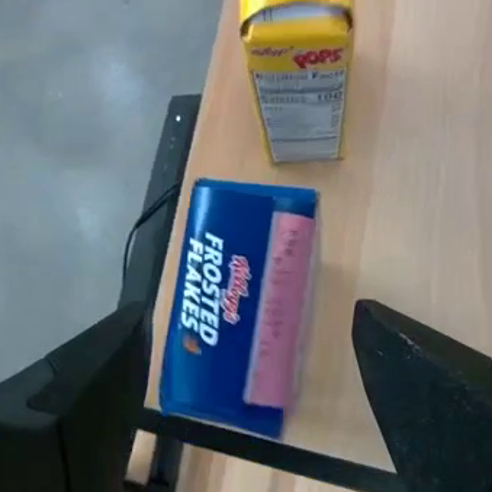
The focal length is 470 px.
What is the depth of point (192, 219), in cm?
14.5
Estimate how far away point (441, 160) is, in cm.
25.1
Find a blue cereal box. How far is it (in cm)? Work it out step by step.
Pixel: (244, 288)
Endpoints: (223, 423), (261, 185)
Size in pixels = sqrt((261 - 223)^2 + (423 - 185)^2) = 241 px
True size: about 6.8 cm
Depth = focal length * true size / size in pixels = 470 * 6.8 / 241 = 13.3 cm
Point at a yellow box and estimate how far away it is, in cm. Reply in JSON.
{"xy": [295, 6], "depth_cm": 15.2}
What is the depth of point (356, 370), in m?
0.24
